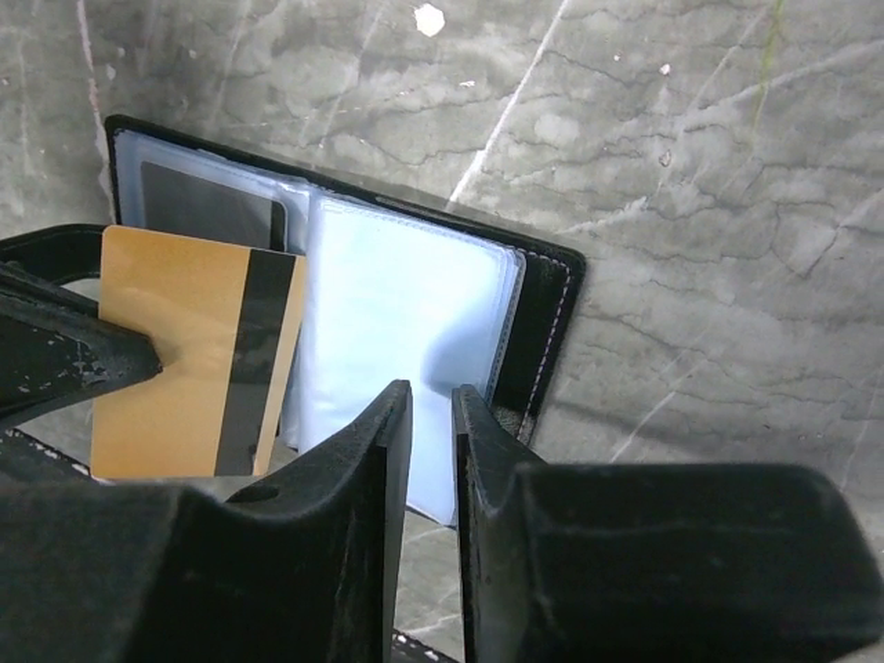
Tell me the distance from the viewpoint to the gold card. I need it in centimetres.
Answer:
~15.9 cm
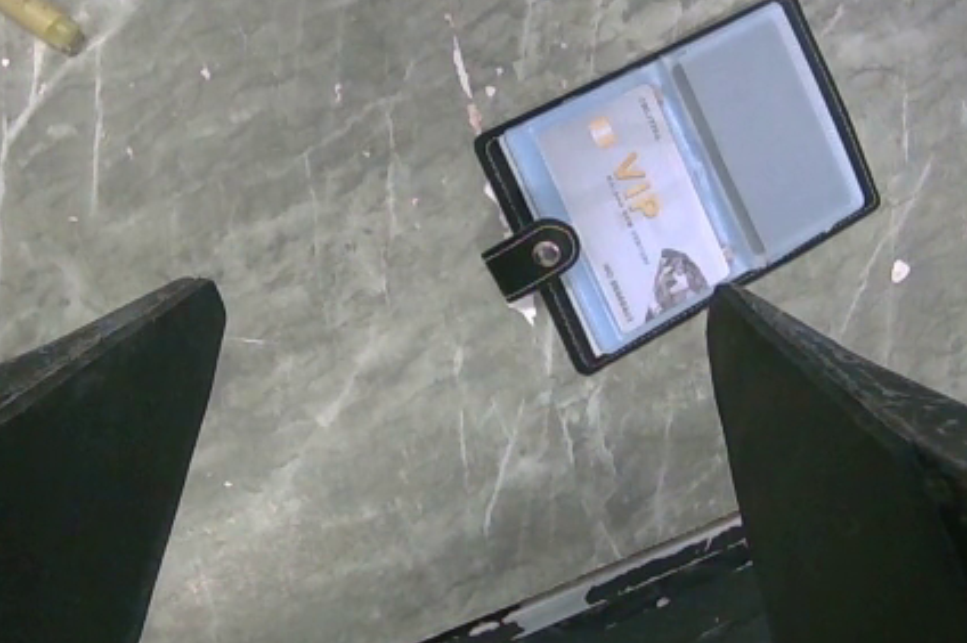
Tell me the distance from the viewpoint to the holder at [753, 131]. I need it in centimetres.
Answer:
~36.9 cm
